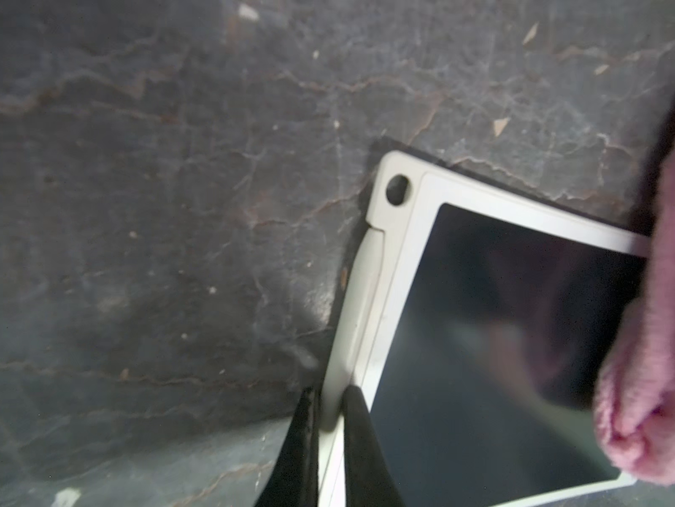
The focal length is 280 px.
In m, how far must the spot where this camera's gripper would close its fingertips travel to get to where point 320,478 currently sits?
0.026

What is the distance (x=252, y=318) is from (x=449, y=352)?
69mm

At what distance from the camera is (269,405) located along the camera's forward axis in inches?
3.60

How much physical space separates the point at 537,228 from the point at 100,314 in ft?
0.427

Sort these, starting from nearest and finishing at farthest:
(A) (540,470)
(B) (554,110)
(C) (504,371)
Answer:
(B) (554,110) < (C) (504,371) < (A) (540,470)

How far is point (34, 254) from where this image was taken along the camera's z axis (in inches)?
2.37

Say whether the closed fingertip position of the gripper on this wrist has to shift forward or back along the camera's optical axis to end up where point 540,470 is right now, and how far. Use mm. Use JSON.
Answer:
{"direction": "forward", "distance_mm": 45}

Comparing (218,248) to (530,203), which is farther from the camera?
(530,203)

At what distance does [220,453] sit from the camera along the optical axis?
91mm

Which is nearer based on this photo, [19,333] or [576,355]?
[19,333]

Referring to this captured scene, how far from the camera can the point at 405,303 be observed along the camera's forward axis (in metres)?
0.090

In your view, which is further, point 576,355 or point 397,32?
point 576,355

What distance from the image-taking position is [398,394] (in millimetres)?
100

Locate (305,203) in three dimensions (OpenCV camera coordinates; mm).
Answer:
(-9, -13, 75)

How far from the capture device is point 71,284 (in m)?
0.064

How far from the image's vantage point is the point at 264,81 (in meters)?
0.064

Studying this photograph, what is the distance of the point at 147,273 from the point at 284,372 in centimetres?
4.8

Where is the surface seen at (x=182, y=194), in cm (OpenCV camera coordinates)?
(-3.7, -1.3, 6.6)

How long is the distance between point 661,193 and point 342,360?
0.447 ft

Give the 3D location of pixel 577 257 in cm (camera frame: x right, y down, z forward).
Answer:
(8.8, 0.1, 10.7)

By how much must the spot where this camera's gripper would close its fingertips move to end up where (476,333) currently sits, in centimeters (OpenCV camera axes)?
(5.3, -2.2, 0.7)

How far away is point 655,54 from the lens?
0.313ft

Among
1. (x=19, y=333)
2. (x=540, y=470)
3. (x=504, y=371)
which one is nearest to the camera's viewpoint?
(x=19, y=333)

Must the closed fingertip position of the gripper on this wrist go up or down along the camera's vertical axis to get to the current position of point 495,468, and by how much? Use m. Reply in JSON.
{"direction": "down", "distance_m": 0.040}

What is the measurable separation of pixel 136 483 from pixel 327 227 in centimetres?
9.3

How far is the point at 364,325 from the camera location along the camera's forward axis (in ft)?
0.287

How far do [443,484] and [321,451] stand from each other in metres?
0.063
